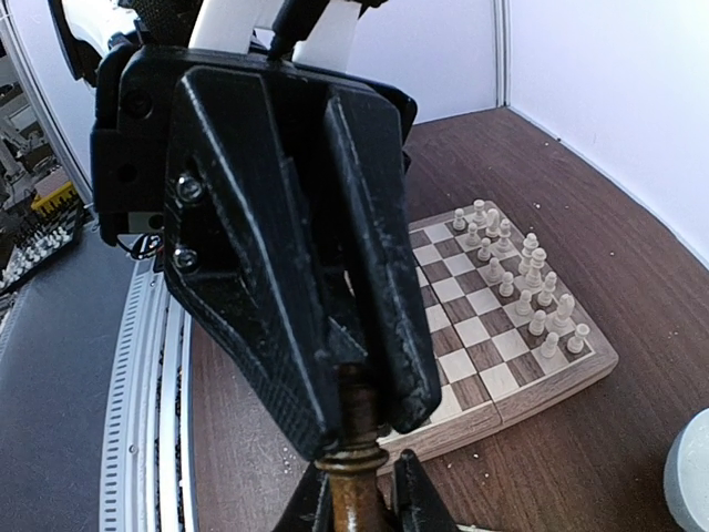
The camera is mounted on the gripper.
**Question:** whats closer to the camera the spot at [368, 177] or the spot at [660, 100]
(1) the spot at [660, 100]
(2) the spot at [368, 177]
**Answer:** 2

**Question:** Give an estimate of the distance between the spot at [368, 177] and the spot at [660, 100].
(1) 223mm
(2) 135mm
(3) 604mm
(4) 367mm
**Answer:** 3

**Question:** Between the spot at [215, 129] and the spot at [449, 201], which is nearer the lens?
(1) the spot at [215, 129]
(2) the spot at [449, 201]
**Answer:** 1

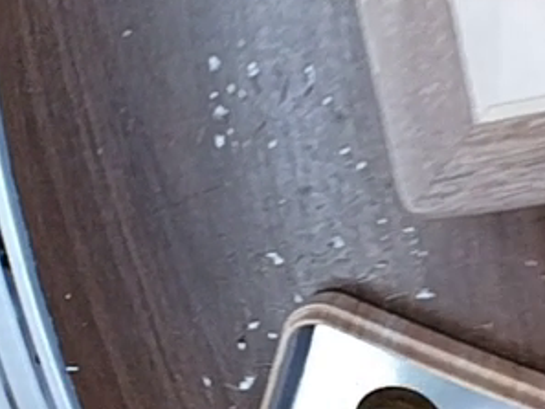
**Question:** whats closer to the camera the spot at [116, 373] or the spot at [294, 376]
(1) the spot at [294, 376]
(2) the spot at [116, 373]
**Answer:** 1

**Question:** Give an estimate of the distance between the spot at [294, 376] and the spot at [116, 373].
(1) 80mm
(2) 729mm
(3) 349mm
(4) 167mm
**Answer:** 1

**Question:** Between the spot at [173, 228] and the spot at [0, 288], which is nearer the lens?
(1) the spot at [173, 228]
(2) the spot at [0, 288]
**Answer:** 1

